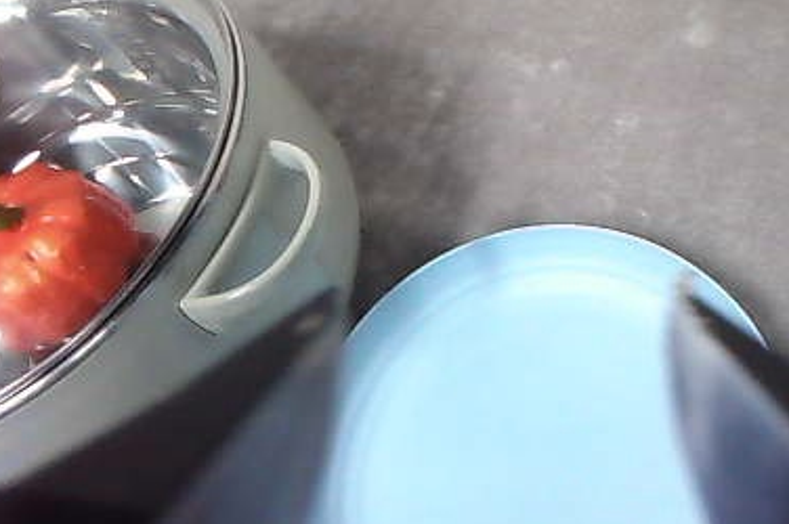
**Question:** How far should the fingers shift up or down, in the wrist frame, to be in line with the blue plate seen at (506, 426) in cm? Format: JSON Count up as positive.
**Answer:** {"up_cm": -18.6}

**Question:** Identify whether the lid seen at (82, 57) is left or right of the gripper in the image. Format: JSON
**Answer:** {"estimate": "left"}

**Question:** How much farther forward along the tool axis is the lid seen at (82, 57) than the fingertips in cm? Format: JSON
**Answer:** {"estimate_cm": 31.8}

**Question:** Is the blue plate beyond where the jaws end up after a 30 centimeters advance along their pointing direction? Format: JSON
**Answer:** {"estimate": false}

